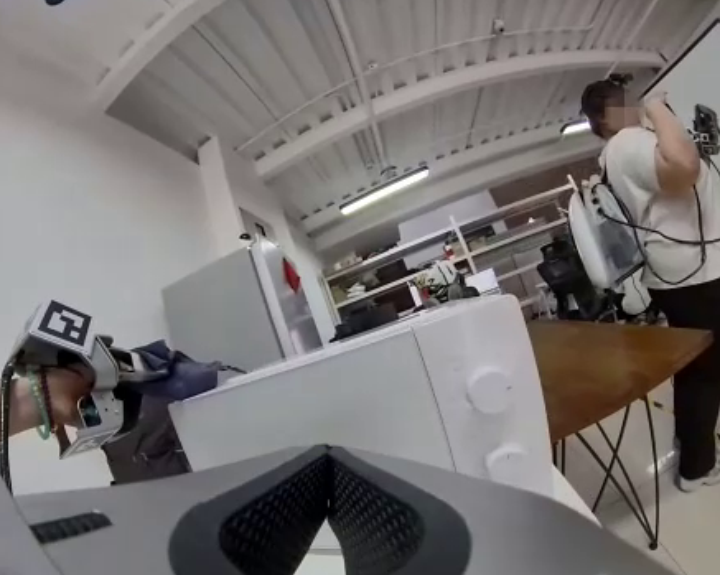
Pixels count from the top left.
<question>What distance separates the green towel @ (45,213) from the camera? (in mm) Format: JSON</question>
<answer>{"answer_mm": null}</answer>
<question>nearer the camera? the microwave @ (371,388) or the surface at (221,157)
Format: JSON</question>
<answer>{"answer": "microwave @ (371,388)"}</answer>
